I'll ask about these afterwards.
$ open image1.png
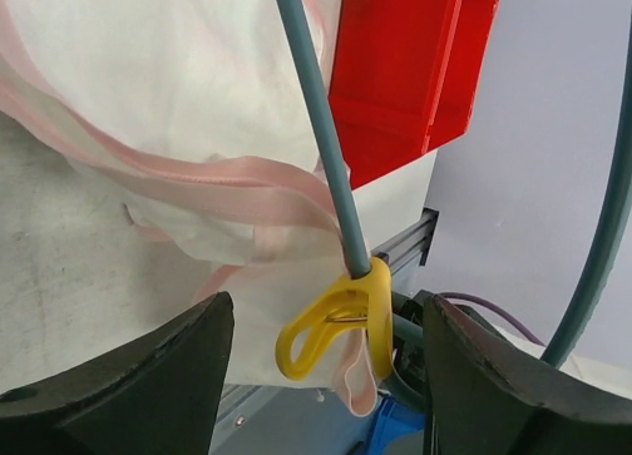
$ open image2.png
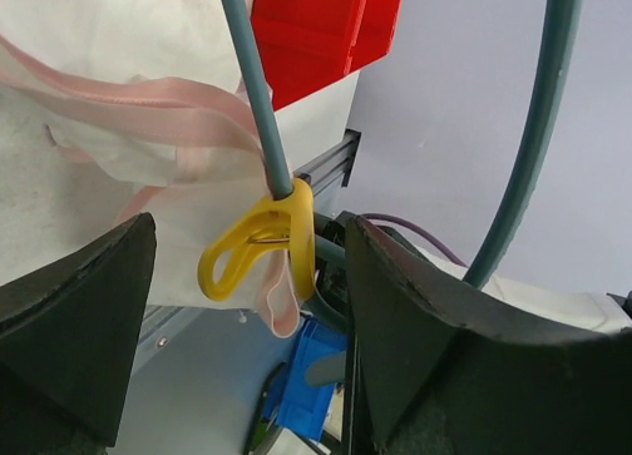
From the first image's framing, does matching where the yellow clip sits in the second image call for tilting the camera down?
yes
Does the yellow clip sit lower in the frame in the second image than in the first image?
no
